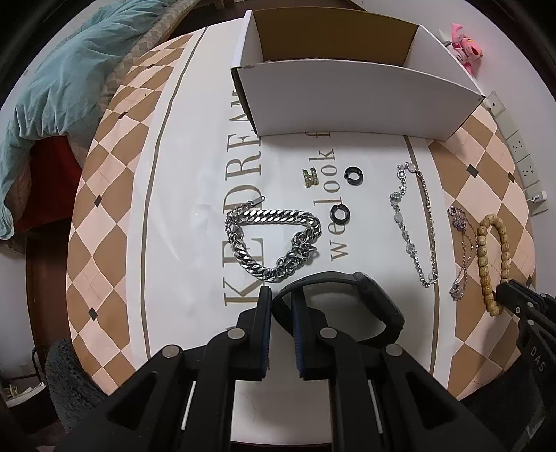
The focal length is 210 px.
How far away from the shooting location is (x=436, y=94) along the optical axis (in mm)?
90

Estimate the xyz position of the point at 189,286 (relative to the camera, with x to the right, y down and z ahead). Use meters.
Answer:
(-0.063, 0.035, 0.138)

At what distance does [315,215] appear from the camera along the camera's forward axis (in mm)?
140

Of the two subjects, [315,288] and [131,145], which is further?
[131,145]

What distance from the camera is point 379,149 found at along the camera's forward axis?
144 mm

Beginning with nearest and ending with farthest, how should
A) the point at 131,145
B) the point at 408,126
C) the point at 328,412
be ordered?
the point at 328,412, the point at 408,126, the point at 131,145

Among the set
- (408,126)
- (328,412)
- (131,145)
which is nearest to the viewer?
(328,412)

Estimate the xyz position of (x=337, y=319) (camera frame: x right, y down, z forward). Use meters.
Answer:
(0.037, 0.053, 0.125)

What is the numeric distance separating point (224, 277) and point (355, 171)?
11.8 centimetres

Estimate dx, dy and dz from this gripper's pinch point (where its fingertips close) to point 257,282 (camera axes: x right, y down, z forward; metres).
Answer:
(-0.014, -0.005, 0.004)

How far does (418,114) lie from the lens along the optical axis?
4.56 inches

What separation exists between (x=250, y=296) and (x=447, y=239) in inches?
5.97

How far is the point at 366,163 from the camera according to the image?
0.14 m

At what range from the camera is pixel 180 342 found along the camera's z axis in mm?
131

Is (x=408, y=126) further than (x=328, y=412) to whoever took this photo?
Yes

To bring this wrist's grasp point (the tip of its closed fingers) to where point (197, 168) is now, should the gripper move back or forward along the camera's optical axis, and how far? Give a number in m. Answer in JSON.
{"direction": "forward", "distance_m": 0.025}

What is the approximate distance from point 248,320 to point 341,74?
0.14m

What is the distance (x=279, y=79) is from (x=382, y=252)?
12.6 cm

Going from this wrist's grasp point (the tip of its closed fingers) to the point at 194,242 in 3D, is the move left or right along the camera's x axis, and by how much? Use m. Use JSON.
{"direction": "left", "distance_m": 0.061}

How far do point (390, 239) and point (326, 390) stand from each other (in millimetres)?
113

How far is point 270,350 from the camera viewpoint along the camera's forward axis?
0.12 m

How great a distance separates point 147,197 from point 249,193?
93 millimetres

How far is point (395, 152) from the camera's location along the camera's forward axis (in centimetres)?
14.3

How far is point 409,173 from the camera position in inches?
5.45

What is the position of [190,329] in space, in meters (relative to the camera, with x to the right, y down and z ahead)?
(-0.063, 0.066, 0.133)

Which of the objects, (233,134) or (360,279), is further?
(233,134)

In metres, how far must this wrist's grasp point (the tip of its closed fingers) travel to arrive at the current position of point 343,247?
0.05
